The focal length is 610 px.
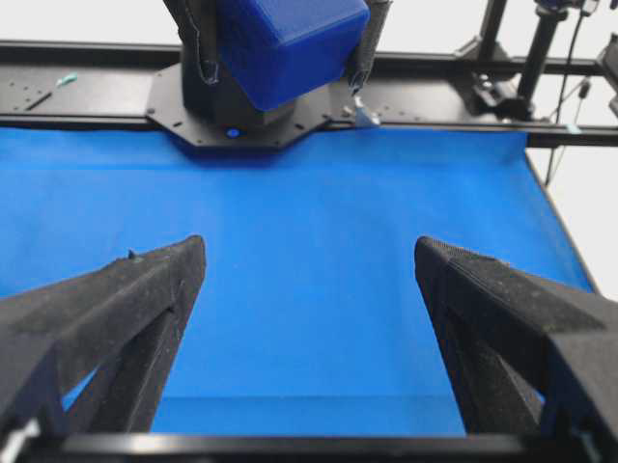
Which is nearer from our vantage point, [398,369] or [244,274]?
[398,369]

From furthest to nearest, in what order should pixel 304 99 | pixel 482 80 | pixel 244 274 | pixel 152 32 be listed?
pixel 152 32
pixel 482 80
pixel 304 99
pixel 244 274

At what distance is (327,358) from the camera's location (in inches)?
18.26

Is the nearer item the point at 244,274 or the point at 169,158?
the point at 244,274

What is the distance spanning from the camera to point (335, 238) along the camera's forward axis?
0.558 m

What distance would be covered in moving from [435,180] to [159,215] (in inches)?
10.95

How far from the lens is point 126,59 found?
2.512 feet

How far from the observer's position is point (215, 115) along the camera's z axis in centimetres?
62.6

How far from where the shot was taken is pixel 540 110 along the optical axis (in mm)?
755

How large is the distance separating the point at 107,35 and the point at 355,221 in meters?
0.486

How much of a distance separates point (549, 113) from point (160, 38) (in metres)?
0.520

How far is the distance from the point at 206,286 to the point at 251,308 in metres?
0.043

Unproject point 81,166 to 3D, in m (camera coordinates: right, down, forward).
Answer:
(-0.215, -0.060, 0.608)

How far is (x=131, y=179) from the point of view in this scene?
0.598 metres

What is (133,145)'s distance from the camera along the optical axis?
2.064 feet

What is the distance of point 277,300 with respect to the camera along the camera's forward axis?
0.502m

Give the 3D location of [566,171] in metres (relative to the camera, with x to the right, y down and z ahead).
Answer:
(0.288, -0.060, 0.659)

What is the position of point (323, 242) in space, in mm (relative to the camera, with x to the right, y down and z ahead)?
(23, 14, 554)

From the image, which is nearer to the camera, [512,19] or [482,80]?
[482,80]

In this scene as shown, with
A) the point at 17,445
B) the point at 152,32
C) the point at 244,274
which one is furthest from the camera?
the point at 152,32

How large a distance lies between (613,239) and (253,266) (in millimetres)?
344

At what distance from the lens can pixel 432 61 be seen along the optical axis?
79.0 cm

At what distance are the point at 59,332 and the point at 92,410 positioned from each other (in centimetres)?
3.8
